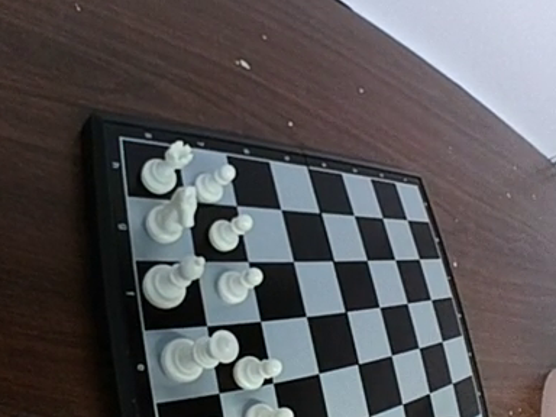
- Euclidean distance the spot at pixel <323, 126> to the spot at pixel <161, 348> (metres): 0.23
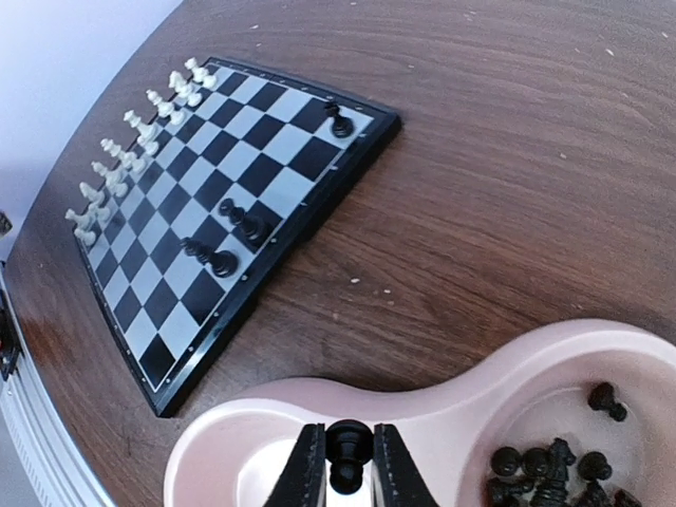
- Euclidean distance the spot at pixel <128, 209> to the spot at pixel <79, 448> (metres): 0.25
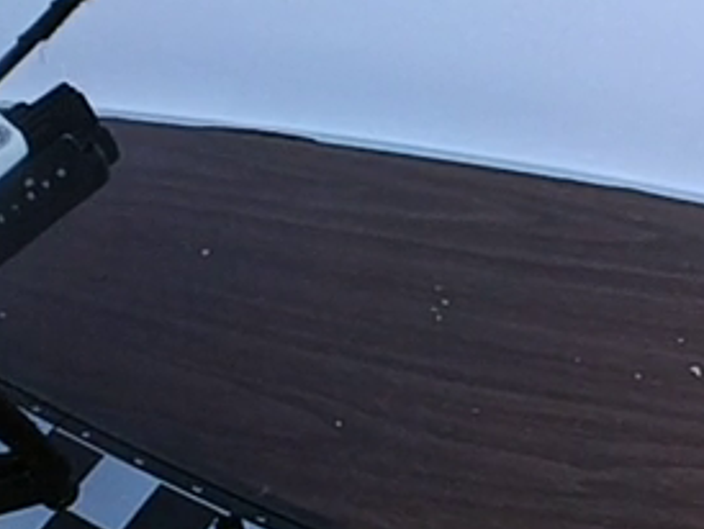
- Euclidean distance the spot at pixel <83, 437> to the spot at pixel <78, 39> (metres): 0.38
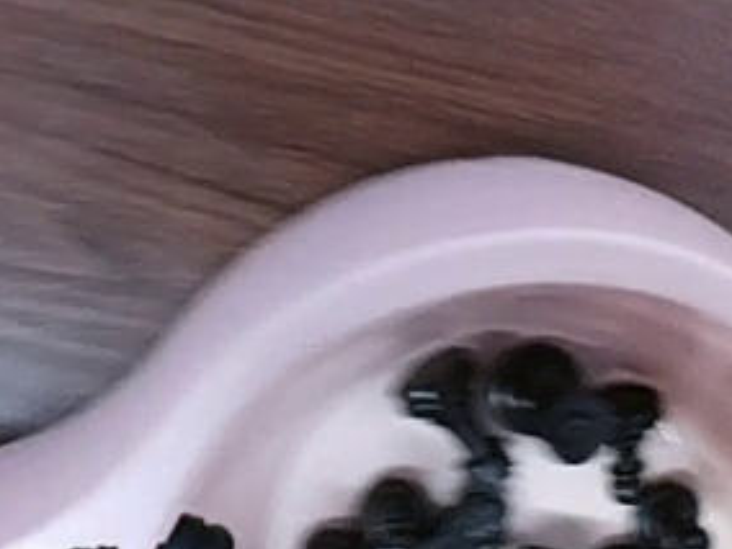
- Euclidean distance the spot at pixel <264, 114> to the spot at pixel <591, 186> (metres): 0.07
